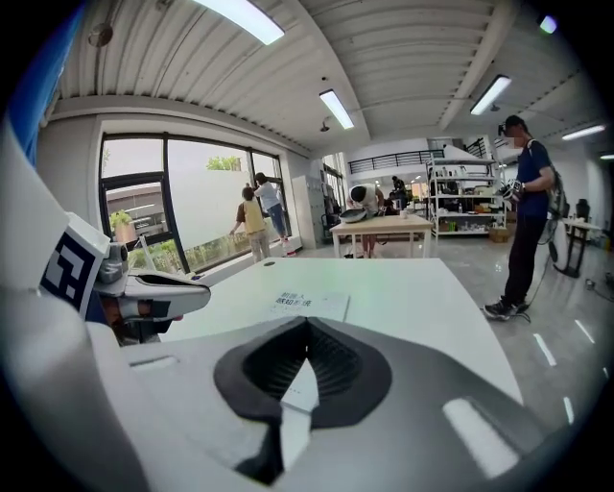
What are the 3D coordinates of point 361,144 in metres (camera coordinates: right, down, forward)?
(1.477, -2.811, 3.384)

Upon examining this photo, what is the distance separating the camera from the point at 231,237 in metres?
2.488

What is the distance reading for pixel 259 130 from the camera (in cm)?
233.5

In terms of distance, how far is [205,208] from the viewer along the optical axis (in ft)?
6.656

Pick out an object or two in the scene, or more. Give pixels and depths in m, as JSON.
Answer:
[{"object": "book", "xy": [309, 303], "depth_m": 0.345}]

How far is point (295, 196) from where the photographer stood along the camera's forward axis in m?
3.511

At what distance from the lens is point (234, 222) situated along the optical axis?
99.18 inches

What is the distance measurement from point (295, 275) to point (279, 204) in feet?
8.498

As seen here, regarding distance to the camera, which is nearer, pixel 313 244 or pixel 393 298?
pixel 393 298

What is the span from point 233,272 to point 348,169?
19.325 feet

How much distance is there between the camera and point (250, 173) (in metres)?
2.737

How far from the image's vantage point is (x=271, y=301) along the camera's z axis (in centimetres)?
37.6

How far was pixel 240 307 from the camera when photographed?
35.8 centimetres

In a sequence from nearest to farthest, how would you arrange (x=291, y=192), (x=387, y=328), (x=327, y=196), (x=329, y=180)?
(x=387, y=328)
(x=291, y=192)
(x=327, y=196)
(x=329, y=180)

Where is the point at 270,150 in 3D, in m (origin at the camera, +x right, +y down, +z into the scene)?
(-0.897, -2.274, 3.007)

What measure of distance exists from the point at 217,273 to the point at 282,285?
1.982 meters

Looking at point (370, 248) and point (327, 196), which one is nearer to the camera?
point (370, 248)

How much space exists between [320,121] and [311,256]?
2.970m
